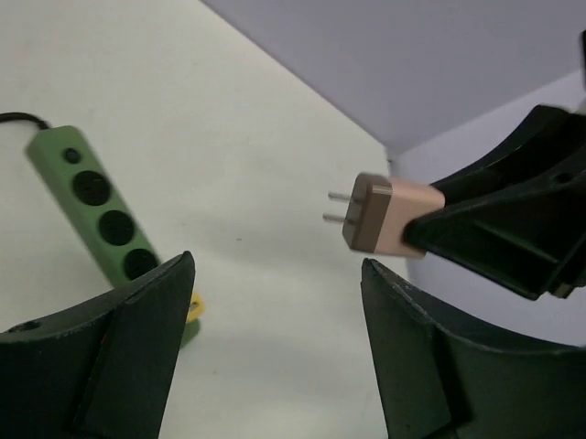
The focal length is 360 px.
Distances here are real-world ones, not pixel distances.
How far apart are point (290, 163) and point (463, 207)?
1.616ft

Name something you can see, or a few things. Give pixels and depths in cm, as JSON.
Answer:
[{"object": "strip", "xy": [96, 206], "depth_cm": 34.3}, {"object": "plug", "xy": [380, 214], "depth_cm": 18.4}]

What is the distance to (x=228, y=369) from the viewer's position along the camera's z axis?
16.85 inches

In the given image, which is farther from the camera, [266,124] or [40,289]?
[266,124]

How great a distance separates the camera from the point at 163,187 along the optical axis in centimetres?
44.2

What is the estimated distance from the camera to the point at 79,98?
15.59 inches

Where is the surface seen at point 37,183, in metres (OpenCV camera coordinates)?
(-0.243, -0.037, 0.339)

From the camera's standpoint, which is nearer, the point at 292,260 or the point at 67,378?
the point at 67,378

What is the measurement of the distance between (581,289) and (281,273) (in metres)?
0.602

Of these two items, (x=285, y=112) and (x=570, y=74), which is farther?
(x=570, y=74)

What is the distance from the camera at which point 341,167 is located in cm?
79.1

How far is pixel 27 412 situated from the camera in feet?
0.198

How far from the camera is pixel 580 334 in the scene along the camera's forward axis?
67.5 cm

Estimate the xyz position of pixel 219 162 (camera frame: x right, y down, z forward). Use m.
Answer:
(-0.106, -0.087, 0.524)

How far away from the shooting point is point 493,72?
0.782m

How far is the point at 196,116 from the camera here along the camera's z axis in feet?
1.705

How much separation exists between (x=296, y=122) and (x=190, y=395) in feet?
1.710

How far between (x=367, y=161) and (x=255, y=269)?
50.7cm
